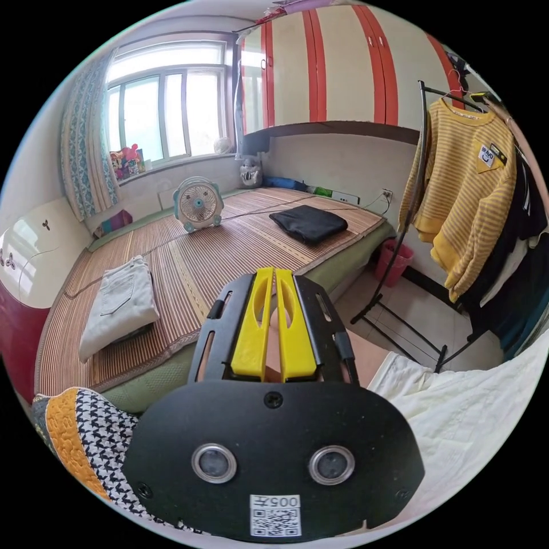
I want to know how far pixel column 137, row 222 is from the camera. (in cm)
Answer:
~144.9 centimeters.
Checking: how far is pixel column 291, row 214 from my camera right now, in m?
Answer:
~1.056 meters.
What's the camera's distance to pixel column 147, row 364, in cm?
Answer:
~37.8 centimeters.
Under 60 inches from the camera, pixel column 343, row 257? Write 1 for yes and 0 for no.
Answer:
1
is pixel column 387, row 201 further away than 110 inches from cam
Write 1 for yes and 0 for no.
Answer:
0
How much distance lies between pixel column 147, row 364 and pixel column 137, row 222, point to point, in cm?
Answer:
~191.5 centimeters.
